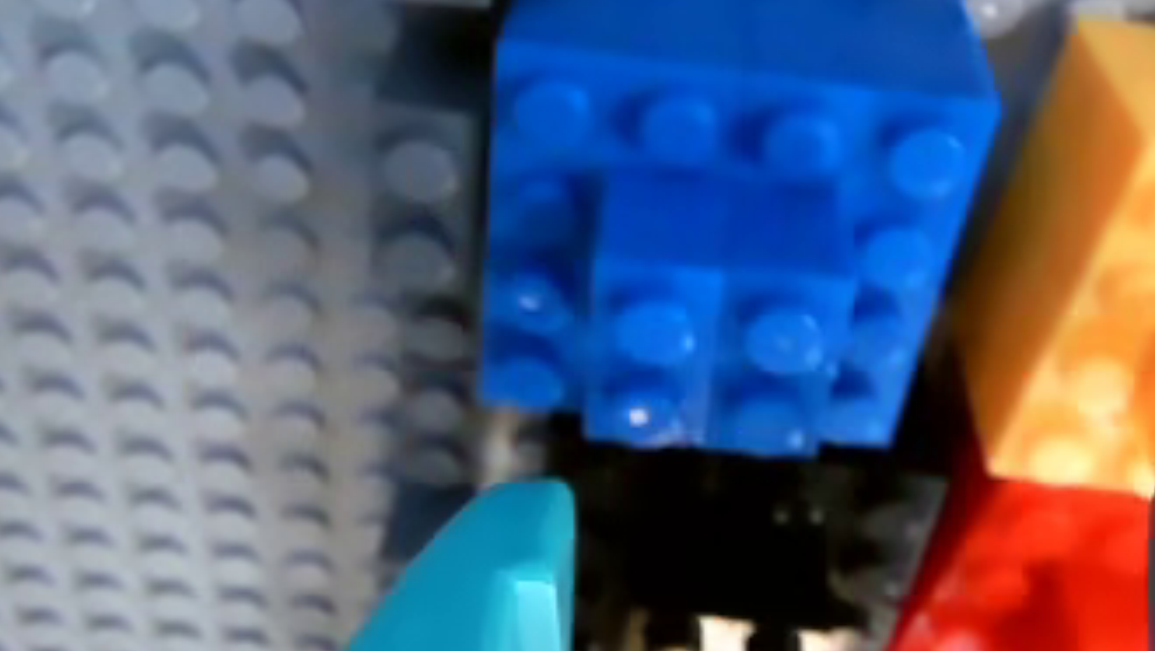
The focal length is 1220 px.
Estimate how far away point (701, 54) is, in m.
0.075
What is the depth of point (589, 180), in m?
0.078
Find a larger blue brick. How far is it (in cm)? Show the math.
Location: (813, 99)
Opposite edges: (493, 174), (959, 228)
Span in the image = sqrt((959 - 493)^2 + (228 - 174)^2) = 469 px
Actual span: about 3.0 cm
Distance = focal length * actual span / span in the image = 1220 * 3.0 / 469 = 7.8 cm
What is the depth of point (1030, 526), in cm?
9.6
